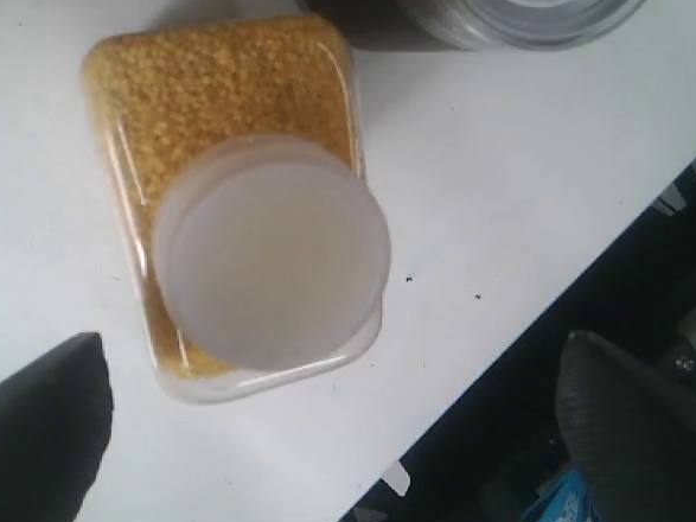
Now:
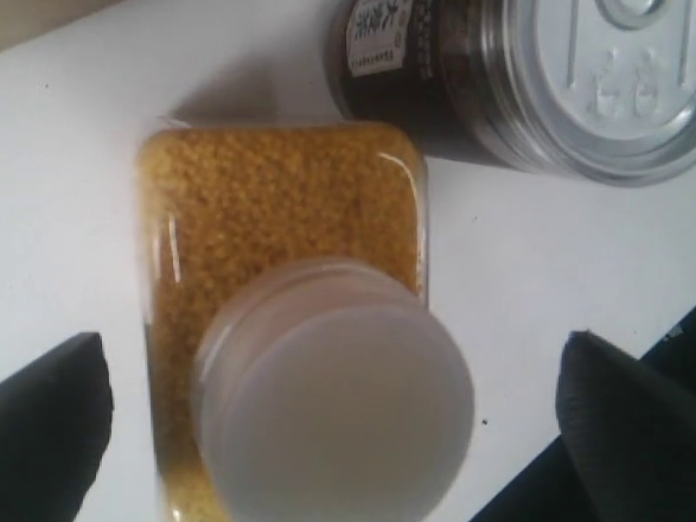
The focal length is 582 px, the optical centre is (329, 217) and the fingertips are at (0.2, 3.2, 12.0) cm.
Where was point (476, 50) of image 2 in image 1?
out of view
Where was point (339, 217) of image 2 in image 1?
[273, 101]
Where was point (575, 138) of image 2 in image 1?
[503, 11]
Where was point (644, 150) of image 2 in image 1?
[574, 12]
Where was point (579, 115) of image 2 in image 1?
out of view
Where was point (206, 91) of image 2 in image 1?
[172, 7]
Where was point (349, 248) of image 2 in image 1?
[284, 128]
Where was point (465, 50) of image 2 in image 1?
out of view
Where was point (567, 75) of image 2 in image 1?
out of view
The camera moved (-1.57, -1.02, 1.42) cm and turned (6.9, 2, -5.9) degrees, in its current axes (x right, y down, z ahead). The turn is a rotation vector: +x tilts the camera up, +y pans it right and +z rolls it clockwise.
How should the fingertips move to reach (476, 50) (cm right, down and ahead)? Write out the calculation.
In image 1: out of view, so can't triangulate
Estimated depth ≈ 13.3 cm
Right of the camera = (x - centre x) * depth / focal length = (476 - 329) * 13.3 / 582 = 3.4 cm
Down from the camera = (y - centre y) * depth / focal length = (50 - 217) * 13.3 / 582 = -3.8 cm
From the fingertips = (right, down, depth) - fingertips = (3.4, -3.8, 13.3) - (0.2, 3.2, 12.0) = (3.2, -7.0, 1.3) cm
Is that point where the fingertips would close? no
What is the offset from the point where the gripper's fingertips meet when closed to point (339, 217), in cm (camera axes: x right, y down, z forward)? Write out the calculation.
In image 1: (273, 101)
Lens distortion: small
Corrected for the turn = (273, 101) rotated by (-6.9, -2, 5.9) degrees = (262, 166)
Disparity in x = 262 - 339 = -77 px
Pixels from centre = 262 - 329 = -67 px
Depth = (focal length * move right - pixels from centre * move ahead) / disparity = (582 * (-1.57) - (-67) * 1.42) / (-77) = (-913.74 - (-95.14)) / (-77) = -818.6 / (-77) = 10.6 cm
Right of the camera = (x - centre x) * depth / focal length = (339 - 329) * 10.6 / 582 = 0.2 cm
Down from the camera = (y - centre y) * depth / focal length = (217 - 217) * 10.6 / 582 = 0.0 cm
From the fingertips = (right, down, depth) - fingertips = (0.2, 0.0, 10.6) - (0.2, 3.2, 12.0) = (0.0, -3.2, -1.4) cm
Is that point where the fingertips would close? no
